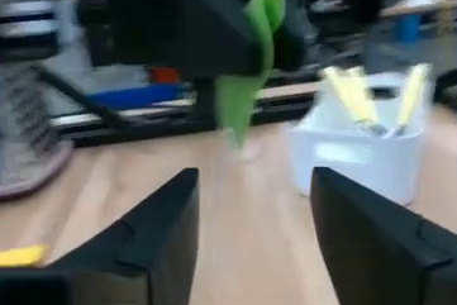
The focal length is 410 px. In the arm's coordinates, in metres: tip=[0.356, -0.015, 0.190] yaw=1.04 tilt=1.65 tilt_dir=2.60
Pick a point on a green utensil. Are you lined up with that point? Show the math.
Green utensil: pixel (238, 103)
Where the gripper would land if lowered vertically: (254, 183)
Error right in the picture ≈ -0.001 m
Error up in the picture ≈ 0.019 m
Picture right, in the arm's axes = (cos(yaw), sin(yaw)) = (cos(1.04), sin(1.04)) = (0.506, 0.862)
Picture up, in the arm's axes = (-sin(yaw), cos(yaw)) = (-0.862, 0.506)
Move = error right × picture right + error up × picture up = -0.001 × (0.506, 0.862) + 0.019 × (-0.862, 0.506) = (-0.017, 0.009) m
Target = tip + move = (0.356, -0.015) + (-0.017, 0.009) = (0.339, -0.006) m
Distance to move = √((-0.017)² + 0.009²) = 0.019 m
Lined up (within 0.02 m)? 0.019 < 0.02, so yes
